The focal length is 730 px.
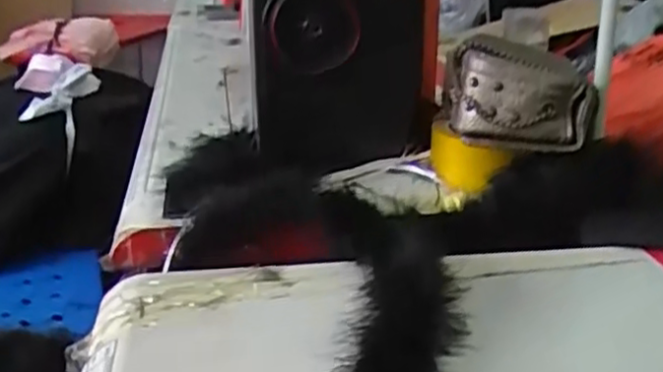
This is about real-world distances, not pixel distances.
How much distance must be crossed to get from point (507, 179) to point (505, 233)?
0.244 ft

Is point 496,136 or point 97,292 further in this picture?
point 97,292

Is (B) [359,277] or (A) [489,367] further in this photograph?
(B) [359,277]

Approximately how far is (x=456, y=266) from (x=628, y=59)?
73.1cm

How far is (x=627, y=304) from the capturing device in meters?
0.539

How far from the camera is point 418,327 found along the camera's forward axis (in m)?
0.491

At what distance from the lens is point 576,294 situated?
56.5 centimetres

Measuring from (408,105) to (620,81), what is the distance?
0.448 meters

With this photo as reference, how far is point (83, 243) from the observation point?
4.035ft

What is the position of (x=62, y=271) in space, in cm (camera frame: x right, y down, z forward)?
(-42.7, 13.5, 116.0)

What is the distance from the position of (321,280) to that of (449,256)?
0.369ft

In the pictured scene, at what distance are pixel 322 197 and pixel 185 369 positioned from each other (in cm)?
23.5

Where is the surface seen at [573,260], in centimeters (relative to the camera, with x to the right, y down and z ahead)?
(20.4, 6.3, 61.7)

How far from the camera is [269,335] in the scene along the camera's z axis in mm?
511

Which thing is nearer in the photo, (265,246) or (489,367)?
(489,367)

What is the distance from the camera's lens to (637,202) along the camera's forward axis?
2.433 ft

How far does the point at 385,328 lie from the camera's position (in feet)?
1.596

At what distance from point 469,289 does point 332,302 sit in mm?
112

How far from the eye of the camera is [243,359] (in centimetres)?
50.2

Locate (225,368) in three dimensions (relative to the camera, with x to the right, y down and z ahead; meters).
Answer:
(-0.073, 0.125, 0.501)

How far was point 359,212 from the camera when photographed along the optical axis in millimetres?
668

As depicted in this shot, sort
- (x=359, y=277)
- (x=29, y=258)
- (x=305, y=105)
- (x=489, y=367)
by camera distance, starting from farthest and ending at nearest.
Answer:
(x=29, y=258)
(x=305, y=105)
(x=359, y=277)
(x=489, y=367)

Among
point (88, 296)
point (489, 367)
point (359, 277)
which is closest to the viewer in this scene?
point (489, 367)
